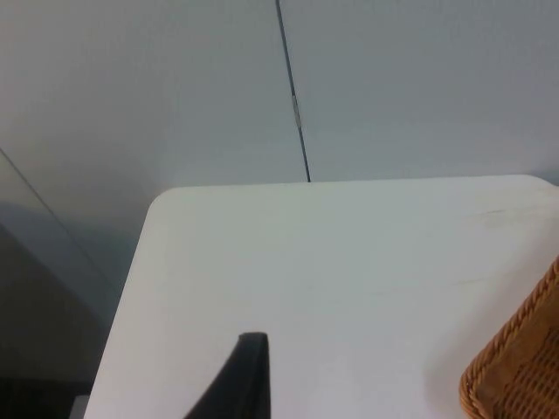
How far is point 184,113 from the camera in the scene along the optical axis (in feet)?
2.081

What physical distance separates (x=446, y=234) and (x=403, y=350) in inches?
6.25

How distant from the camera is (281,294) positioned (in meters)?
0.615

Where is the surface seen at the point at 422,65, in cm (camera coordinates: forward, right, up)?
(55.7, 14.4, 15.9)

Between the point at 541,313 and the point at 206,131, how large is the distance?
1.361ft

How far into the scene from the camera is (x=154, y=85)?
1.988ft

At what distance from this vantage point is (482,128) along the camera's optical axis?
2.027 ft

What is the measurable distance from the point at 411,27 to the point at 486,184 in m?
0.244

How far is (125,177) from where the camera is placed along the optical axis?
73.7cm

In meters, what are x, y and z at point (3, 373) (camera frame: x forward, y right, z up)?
(1.322, -0.682, -0.377)

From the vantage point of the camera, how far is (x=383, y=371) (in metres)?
0.540

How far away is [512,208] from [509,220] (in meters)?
0.019

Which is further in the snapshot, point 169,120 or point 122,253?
point 122,253

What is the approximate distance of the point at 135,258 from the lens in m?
0.680

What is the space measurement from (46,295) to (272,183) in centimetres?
55.9

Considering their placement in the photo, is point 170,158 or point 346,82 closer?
point 346,82

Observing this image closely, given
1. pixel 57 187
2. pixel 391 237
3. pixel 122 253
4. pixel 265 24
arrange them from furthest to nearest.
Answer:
pixel 122 253, pixel 57 187, pixel 391 237, pixel 265 24

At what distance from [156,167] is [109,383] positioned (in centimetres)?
28.2

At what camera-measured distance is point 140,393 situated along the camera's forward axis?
0.563 metres

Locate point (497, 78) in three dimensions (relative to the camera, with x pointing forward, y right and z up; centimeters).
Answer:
(56.1, 22.3, 14.7)

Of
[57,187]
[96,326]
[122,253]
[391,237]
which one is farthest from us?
[96,326]

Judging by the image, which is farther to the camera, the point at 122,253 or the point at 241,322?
the point at 122,253

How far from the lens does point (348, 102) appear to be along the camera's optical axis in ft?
1.981
